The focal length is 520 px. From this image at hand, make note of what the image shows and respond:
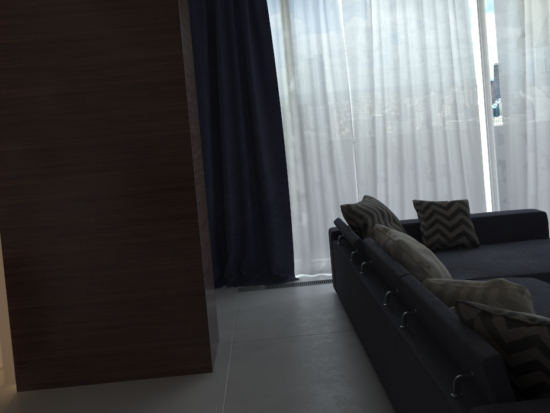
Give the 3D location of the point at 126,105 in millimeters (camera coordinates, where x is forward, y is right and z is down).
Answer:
(2715, -782, -532)

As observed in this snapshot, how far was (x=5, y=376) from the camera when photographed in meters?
3.01

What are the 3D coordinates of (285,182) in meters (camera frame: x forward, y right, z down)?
(4.45, 0.09, -0.21)

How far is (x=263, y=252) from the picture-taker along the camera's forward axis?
15.0 feet

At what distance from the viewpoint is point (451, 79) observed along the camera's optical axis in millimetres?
4393

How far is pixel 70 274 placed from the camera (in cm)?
282

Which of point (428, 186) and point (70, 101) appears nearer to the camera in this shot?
point (70, 101)

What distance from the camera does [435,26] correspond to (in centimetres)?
435

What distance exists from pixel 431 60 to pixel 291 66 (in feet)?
4.03

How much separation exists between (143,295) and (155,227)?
0.37 meters

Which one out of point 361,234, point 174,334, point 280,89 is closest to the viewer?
point 174,334

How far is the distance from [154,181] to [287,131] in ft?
6.24

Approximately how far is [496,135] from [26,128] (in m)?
3.84

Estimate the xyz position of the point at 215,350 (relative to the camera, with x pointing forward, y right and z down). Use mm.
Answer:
(3134, -343, 829)

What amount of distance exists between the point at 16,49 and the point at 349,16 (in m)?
2.72

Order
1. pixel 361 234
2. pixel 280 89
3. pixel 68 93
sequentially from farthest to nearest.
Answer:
pixel 280 89
pixel 361 234
pixel 68 93

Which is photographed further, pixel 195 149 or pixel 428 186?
pixel 428 186

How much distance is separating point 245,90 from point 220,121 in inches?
13.4

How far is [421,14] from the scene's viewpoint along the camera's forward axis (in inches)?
170

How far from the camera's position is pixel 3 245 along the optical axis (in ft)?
9.16

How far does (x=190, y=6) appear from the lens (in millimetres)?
4187

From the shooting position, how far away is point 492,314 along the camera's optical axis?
1.58 metres

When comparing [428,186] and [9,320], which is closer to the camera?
[9,320]
